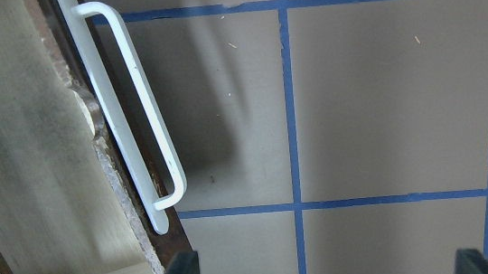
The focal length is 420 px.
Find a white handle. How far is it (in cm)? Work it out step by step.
Pixel: (75, 13)
Endpoints: (87, 2), (170, 207)
Size in pixels = sqrt((170 - 87)**2 + (207 - 2)**2) = 221 px
Physical size ~ 16.3 cm
Distance = focal length * physical size / size in pixels = 420 * 16.3 / 221 = 31.0 cm
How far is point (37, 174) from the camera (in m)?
0.372
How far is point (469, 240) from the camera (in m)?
0.536
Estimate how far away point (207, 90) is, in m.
0.478
